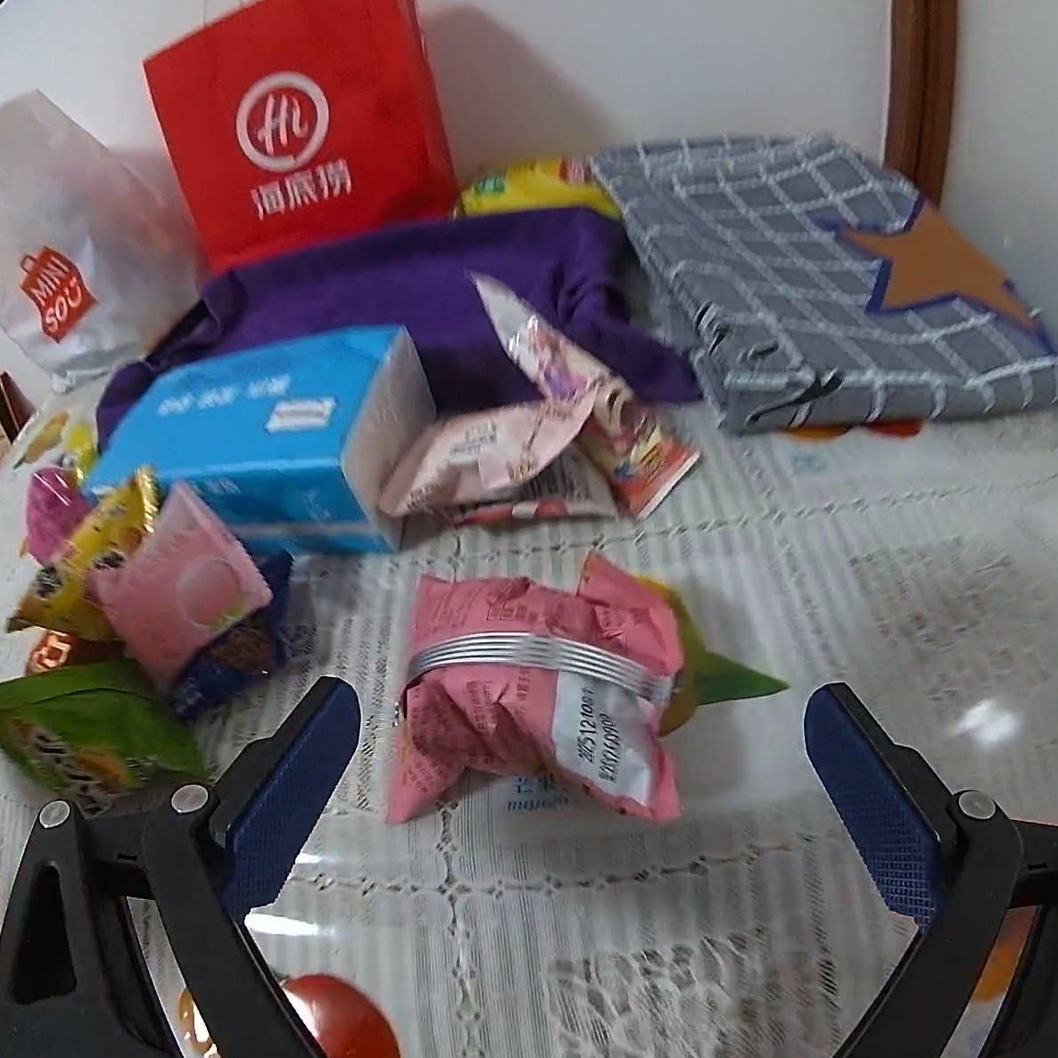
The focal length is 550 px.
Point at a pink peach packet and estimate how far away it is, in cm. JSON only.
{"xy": [182, 596], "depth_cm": 15.0}
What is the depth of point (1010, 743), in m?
0.133
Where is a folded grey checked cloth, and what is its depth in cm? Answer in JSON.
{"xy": [820, 270], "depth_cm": 29.8}
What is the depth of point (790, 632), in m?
0.173
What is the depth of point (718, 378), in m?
0.221
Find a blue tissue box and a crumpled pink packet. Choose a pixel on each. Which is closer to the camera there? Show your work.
Blue tissue box: at (267, 449), depth: about 17.0 cm
Crumpled pink packet: at (539, 694), depth: about 12.0 cm
Compare the depths: 12.0 < 17.0
Closer: crumpled pink packet
